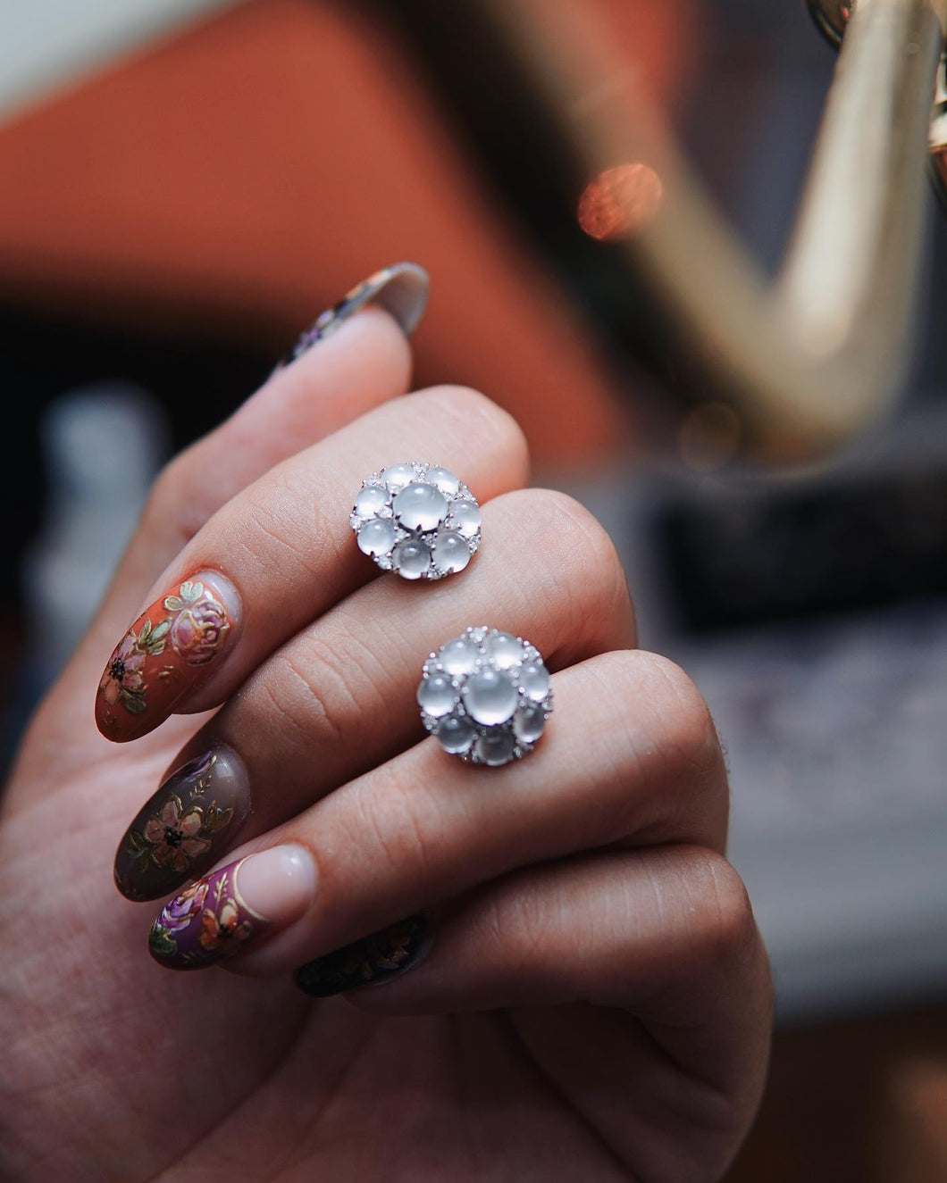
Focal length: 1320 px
Q1. For my depth test, please say which of the spot at pixel column 334, row 406 and the second jadeite cluster ring at column 417, row 520 is the farther object.
A1. The spot at pixel column 334, row 406

Q2. Taking depth into account, what's the distance between the spot at pixel column 334, row 406 and the second jadeite cluster ring at column 417, row 520? A rough figure will do. Say it as you would aloud.
A2. Four centimetres

Q3. In this picture, how far from the camera is the spot at pixel column 446, row 694? A rough figure will do. Say it as you would aloud.
A3. Fourteen centimetres

Q4. Camera distance of the white gold setting at column 485, row 695? A rough figure will do. Say it as you would aloud.
A4. Fourteen centimetres

Q5. Estimate the distance between the camera and the spot at pixel column 448, row 718. A rough figure will do. Say it as you would aloud.
A5. Fourteen centimetres

Q6. please estimate depth for the spot at pixel column 153, row 854
A rough figure will do. Say it as you would aloud.
A6. Fifteen centimetres

Q7. In the actual world, the spot at pixel column 153, row 854 is how far from the spot at pixel column 446, row 694? A rough figure will do. Say it as you would aloud.
A7. Four centimetres

